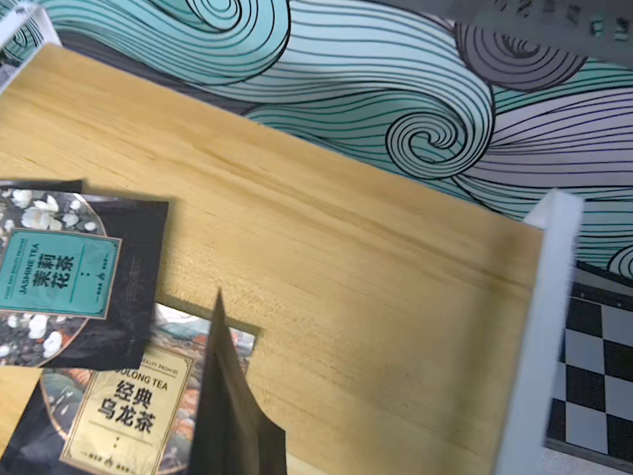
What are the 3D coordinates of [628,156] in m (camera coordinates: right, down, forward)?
(0.324, -0.075, 0.556)

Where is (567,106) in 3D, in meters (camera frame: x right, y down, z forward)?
(0.249, -0.121, 0.526)

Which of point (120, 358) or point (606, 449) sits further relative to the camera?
point (606, 449)

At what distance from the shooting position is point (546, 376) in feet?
0.554

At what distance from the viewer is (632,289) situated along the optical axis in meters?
0.642

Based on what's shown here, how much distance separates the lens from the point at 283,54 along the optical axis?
556 millimetres

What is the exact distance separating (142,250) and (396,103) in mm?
445

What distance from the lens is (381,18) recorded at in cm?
49.8

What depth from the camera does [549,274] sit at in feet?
0.623

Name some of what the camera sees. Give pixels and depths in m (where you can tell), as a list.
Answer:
- black tea bag (224, 440)
- teal jasmine sachet (55, 270): 0.170 m

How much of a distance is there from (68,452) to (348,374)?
4.56 inches

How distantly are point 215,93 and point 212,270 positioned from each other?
1.599 feet

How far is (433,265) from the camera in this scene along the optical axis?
212 mm

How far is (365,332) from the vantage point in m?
0.191

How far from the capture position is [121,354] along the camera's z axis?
0.161 meters

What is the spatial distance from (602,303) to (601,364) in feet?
0.235

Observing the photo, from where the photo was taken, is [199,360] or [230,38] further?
[230,38]

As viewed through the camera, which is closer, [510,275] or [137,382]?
[137,382]
